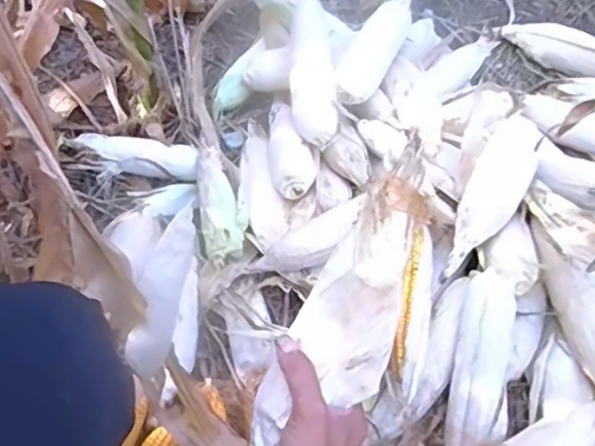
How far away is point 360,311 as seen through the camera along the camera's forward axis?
438 millimetres

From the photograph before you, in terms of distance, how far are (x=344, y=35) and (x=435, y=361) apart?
21.27 inches

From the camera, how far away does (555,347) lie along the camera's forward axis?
74.3 cm

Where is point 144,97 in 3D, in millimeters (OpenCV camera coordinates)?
(-237, -194, 908)

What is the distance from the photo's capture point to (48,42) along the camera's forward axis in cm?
65.4

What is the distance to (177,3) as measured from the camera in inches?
30.10

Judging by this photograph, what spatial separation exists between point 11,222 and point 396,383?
0.535 m

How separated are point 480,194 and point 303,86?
277mm

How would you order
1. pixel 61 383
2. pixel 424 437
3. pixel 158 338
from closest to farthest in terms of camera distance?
pixel 61 383
pixel 158 338
pixel 424 437

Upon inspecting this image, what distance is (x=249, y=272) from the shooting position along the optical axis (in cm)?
76.7

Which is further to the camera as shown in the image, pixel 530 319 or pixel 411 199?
pixel 530 319

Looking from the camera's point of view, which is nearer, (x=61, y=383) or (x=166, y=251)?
(x=61, y=383)

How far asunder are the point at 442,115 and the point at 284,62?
0.252 metres

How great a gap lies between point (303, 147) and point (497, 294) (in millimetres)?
315

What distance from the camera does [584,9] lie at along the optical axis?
1.102 metres

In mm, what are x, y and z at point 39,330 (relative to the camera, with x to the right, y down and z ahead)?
(-159, 66, 365)

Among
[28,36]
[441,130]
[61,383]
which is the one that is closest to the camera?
[61,383]

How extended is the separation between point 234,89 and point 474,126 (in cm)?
35.4

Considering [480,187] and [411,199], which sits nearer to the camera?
[411,199]

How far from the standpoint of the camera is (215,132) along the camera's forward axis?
89.2 centimetres

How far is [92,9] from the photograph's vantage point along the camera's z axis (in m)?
0.993

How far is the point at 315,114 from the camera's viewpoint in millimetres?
833

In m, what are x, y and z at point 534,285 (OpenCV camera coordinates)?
(0.272, 0.070, 0.731)
